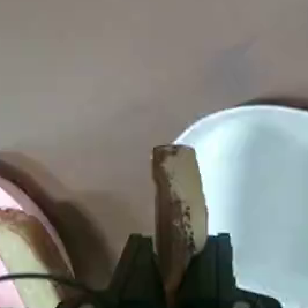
Query: Point (290, 73) closer than 30 centimeters to the lens?
Result: Yep
Query: which one is more distant point (191, 251) or point (25, 57)
Result: Point (25, 57)
Query: Work out whether point (280, 163) or point (98, 162) is the more distant one.
Result: Point (98, 162)
Query: Distance, point (99, 179) to point (290, 73)? Report lengths in centimetres.
Result: 19.2 centimeters
Query: Which sits closer to the camera, point (99, 179) or point (103, 3), in this frame?
Result: Point (103, 3)
Query: How far would I have to move to get from point (98, 162) to point (280, 163) in a straight line? Report lengths in centimetres.
Result: 16.1 centimeters
